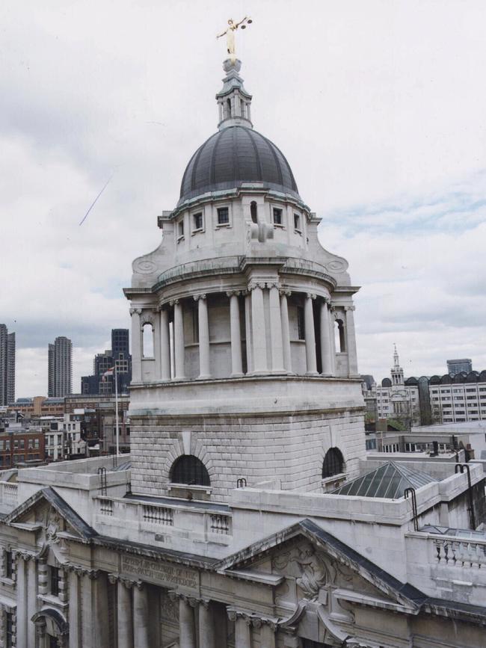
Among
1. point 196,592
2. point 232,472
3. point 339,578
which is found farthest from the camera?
point 232,472

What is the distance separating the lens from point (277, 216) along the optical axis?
30656 mm

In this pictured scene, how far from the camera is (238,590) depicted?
61.2ft

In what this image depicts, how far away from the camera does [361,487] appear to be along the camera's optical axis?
22562mm

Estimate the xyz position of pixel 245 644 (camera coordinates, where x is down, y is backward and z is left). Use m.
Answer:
(11.69, -18.30, -0.10)

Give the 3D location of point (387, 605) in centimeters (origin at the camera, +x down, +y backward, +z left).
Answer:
(826, -1476, -425)

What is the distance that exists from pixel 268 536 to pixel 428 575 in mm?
5757

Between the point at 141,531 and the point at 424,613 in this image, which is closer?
the point at 424,613

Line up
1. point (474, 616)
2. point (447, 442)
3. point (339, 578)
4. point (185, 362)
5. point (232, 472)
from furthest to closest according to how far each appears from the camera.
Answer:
1. point (447, 442)
2. point (185, 362)
3. point (232, 472)
4. point (339, 578)
5. point (474, 616)

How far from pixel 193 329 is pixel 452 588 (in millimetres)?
19586

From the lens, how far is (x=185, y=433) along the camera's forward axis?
26.5m

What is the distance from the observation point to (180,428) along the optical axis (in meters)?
26.8

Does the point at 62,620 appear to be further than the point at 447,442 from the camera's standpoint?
No

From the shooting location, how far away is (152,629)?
22.4 meters

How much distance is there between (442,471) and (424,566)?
1246 centimetres

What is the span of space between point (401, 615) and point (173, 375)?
18465 mm

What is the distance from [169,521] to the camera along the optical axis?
2125cm

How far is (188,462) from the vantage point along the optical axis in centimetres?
2655

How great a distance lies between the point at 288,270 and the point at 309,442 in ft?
30.3

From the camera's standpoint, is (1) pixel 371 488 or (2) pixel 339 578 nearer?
(2) pixel 339 578

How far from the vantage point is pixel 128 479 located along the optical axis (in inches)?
1137

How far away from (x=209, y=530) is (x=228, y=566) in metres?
1.87

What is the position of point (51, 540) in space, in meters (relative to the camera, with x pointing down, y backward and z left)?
(11.30, -26.16, 9.99)
